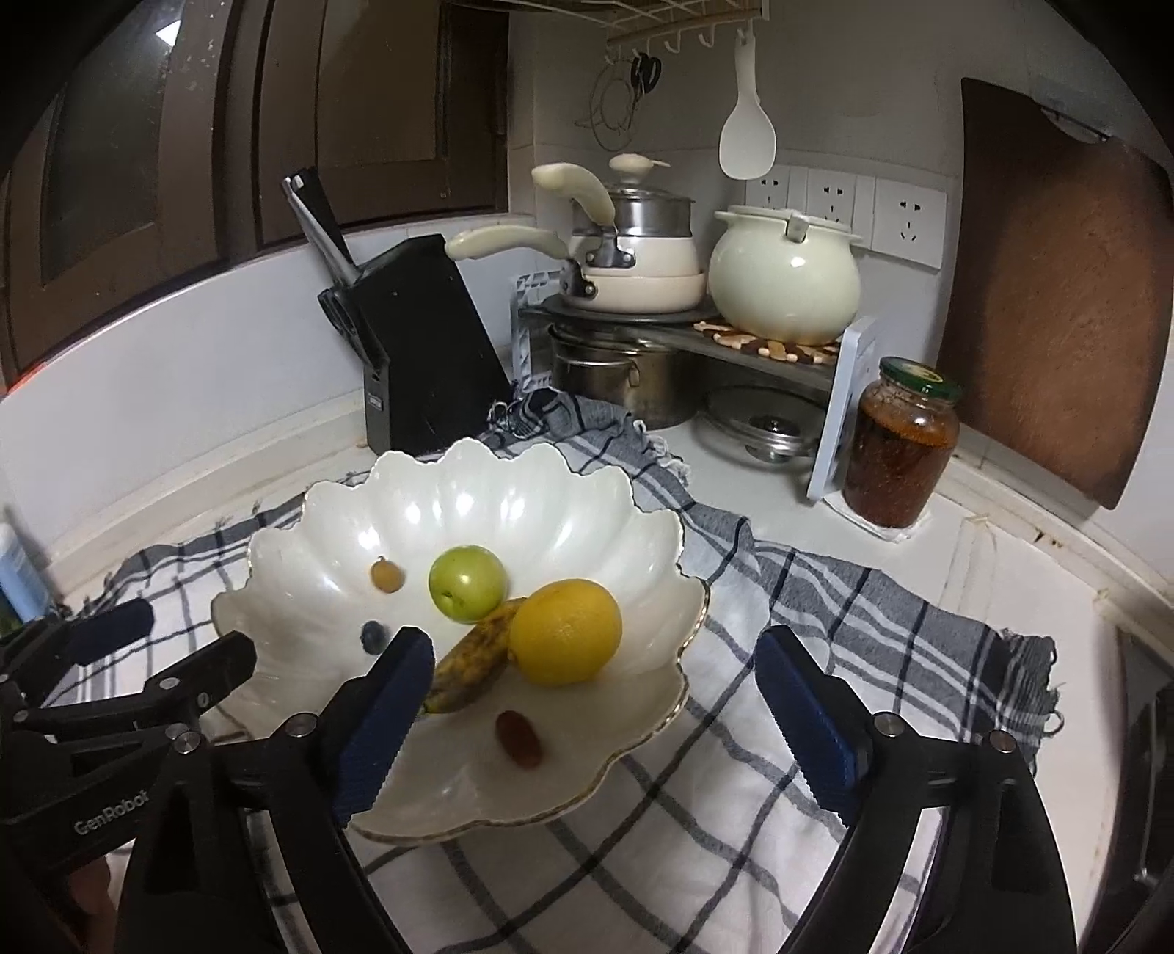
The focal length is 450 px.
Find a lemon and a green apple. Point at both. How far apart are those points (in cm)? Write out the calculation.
Lemon: pixel (564, 634), depth ≈ 21.3 cm
Green apple: pixel (467, 577), depth ≈ 25.3 cm
Offset across the image ≈ 6.3 cm
Depth offset = 25.3 - 21.3 = 4.0 cm
Straight-line distance = sqrt(offset across the image^2 + depth offset^2) = sqrt(6.3^2 + 4.0^2) = 7.5 cm
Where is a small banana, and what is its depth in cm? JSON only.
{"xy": [470, 667], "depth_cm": 21.8}
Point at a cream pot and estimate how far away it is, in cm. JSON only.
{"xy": [784, 279], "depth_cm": 34.3}
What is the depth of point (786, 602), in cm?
29.3
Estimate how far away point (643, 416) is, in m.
0.50
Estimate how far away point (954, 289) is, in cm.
30.7
